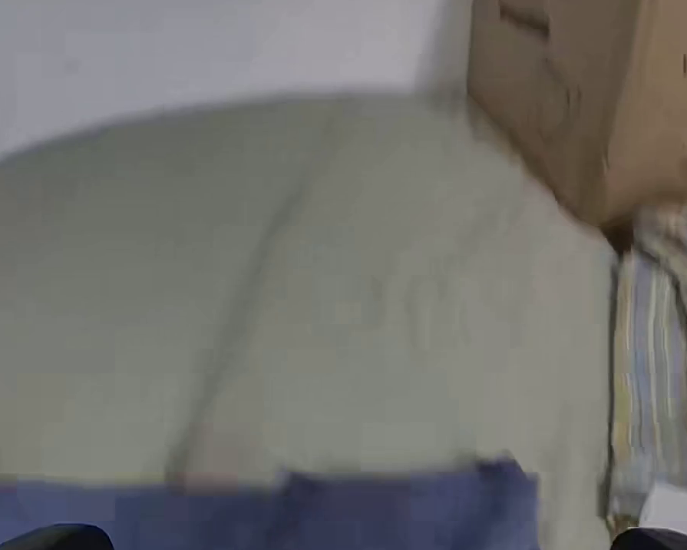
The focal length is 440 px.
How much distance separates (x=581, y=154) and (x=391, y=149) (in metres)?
0.30

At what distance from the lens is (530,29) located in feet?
1.95

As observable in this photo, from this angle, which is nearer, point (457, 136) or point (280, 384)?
point (280, 384)

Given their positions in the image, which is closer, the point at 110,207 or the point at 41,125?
the point at 110,207

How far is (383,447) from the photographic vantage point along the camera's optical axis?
0.957 ft

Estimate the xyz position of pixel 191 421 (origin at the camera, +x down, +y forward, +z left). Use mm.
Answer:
(111, 313, 120)

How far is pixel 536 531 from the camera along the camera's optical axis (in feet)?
0.75

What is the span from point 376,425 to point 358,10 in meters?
0.88

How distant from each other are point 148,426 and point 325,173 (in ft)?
1.39

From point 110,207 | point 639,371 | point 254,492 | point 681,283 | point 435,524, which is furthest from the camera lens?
point 110,207

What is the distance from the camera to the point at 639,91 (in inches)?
15.35

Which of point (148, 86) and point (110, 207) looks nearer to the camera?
point (110, 207)

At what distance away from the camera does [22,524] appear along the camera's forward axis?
23.6 cm

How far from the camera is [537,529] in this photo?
0.757 feet

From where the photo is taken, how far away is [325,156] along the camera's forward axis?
667 millimetres

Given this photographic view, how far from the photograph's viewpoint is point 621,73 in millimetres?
390

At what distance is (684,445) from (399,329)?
0.26m

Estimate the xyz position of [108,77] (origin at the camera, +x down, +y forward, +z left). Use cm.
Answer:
(-48.2, 88.4, 55.5)

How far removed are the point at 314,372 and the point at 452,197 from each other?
0.32 m

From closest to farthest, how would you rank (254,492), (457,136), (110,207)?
(254,492) < (110,207) < (457,136)

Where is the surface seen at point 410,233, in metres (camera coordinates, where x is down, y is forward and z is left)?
(-0.048, 0.493, -0.076)

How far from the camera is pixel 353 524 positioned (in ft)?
0.81

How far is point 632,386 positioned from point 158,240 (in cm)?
53.4
